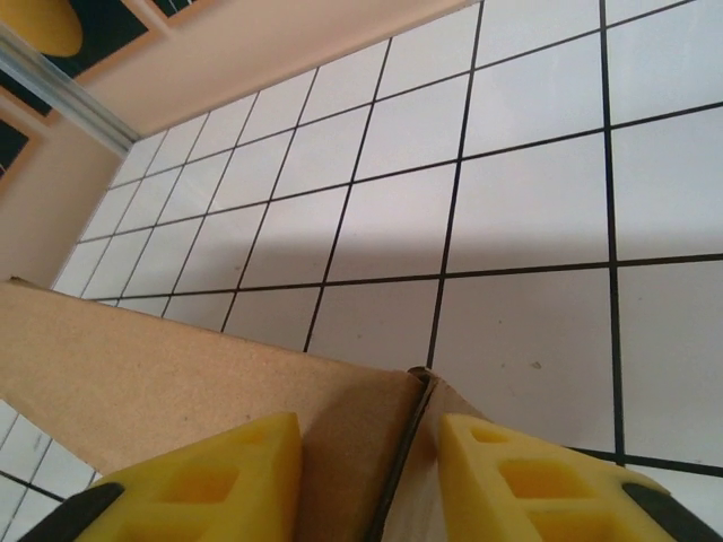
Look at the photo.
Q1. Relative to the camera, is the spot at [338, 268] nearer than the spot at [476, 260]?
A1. no

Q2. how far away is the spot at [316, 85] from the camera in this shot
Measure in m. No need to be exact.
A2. The spot at [316, 85] sits about 0.51 m away.

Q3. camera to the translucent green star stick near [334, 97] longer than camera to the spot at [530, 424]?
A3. This image doesn't seem to have a translucent green star stick in it.

